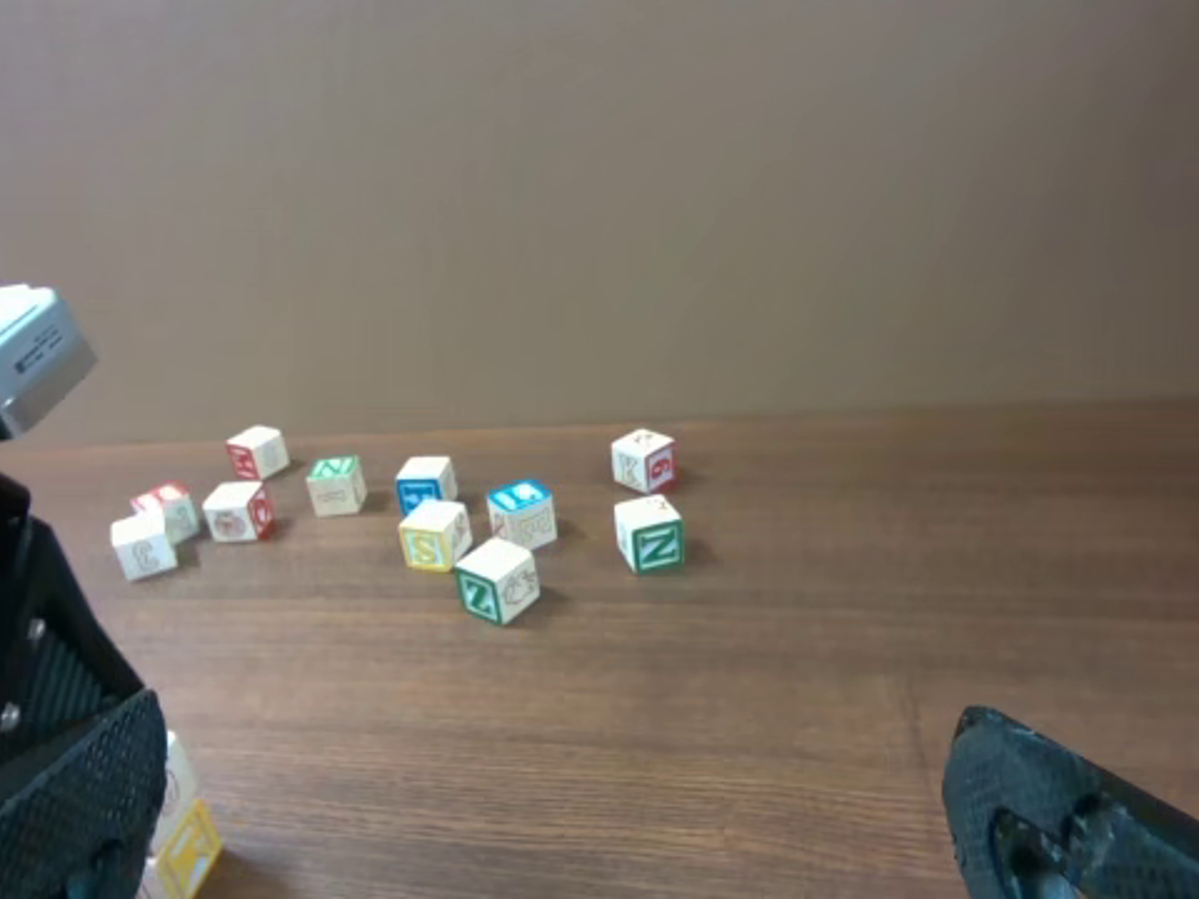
Edge to edge, the pale wooden cube at pixel 433,533 spans 4.1 cm.
For the green-faced cube at pixel 333,475 versus the pale wooden cube at pixel 433,533, closer to the camera is the pale wooden cube.
The straight-line distance between the green-faced cube at pixel 333,475 and the pale wooden cube at pixel 433,533 is 11.5 cm.
